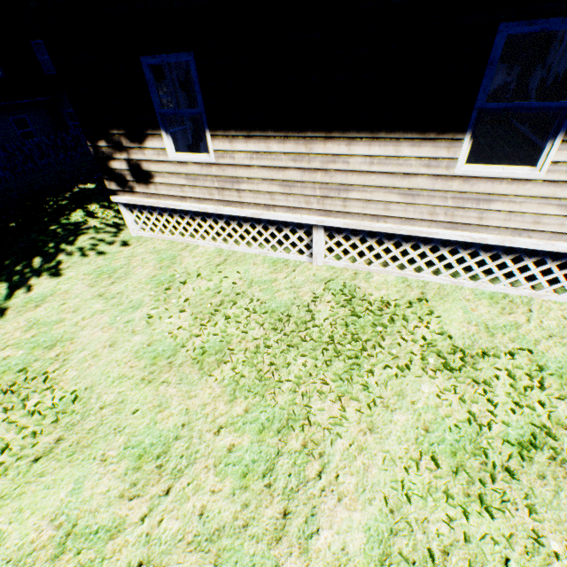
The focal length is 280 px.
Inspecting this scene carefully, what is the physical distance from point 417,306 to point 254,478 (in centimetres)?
354

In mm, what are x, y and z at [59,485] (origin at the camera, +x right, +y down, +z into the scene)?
(-2375, 2149, 3010)

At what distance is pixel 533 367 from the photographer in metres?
3.77

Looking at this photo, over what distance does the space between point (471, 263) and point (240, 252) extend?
451 cm

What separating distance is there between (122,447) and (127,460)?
0.17 meters

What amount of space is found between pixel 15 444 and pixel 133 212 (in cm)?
551

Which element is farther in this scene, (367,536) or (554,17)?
(554,17)

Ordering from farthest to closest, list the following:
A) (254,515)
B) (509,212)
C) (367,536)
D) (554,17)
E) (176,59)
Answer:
(176,59)
(509,212)
(554,17)
(254,515)
(367,536)

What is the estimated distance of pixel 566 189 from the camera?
3723 mm

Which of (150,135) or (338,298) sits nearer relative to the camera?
(338,298)

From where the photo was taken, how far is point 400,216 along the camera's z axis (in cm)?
470

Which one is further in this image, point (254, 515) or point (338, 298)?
point (338, 298)

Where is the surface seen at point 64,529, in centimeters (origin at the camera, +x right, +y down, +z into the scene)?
(-210, 236, 272)

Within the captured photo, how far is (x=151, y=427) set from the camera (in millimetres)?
3441

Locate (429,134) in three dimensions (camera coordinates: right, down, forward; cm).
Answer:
(200, -205, 389)

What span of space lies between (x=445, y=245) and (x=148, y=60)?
578 centimetres

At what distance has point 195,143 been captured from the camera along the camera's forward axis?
8.95m

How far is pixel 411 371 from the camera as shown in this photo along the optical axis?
3824mm

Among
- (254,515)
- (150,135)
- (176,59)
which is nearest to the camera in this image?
(254,515)

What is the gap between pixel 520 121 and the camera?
9.86 metres

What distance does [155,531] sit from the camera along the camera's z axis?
2668 mm

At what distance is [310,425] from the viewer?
332 cm

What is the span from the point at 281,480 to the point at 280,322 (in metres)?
2.21
